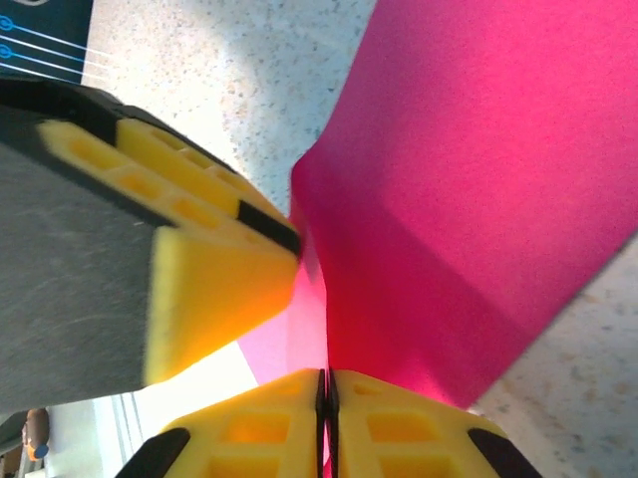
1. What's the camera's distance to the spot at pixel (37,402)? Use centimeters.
Close to 7.7 centimeters.
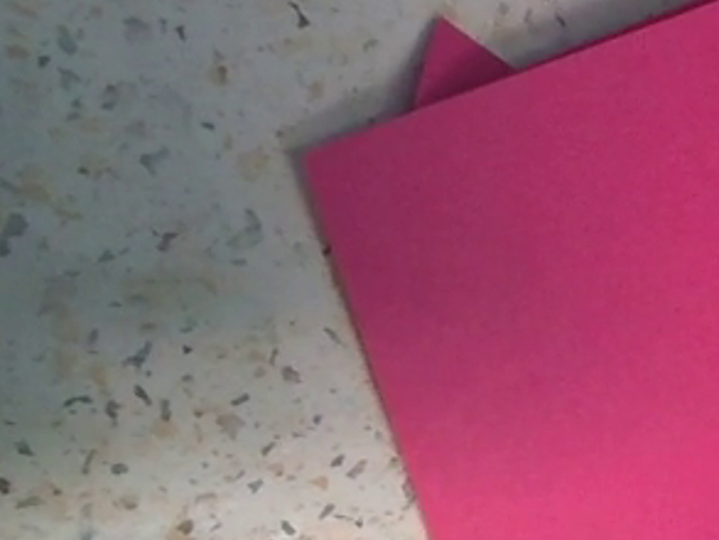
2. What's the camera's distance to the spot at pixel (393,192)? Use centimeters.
Close to 12.9 centimeters.
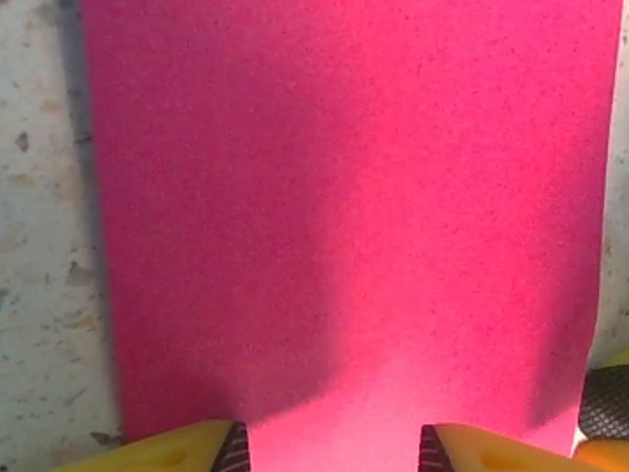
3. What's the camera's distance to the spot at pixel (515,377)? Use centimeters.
Close to 13.0 centimeters.
